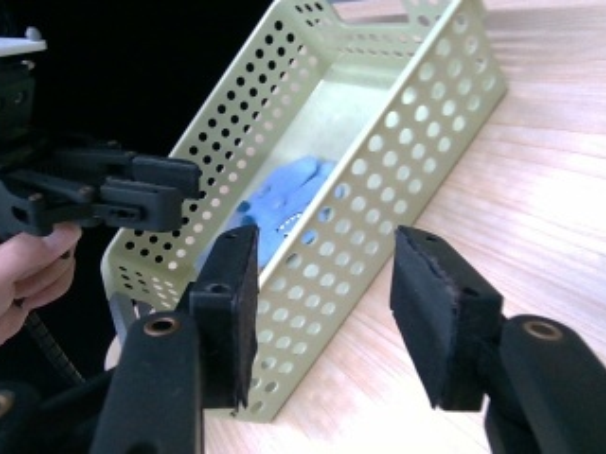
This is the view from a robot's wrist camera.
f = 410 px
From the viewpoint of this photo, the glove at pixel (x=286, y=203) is 13 inches away.
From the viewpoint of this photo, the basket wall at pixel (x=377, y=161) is 9 inches away.
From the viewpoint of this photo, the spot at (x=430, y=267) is 3 inches away.
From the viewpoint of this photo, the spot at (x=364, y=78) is 14 inches away.
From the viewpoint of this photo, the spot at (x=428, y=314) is 3 inches away.
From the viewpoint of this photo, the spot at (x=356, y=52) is 14 inches away.
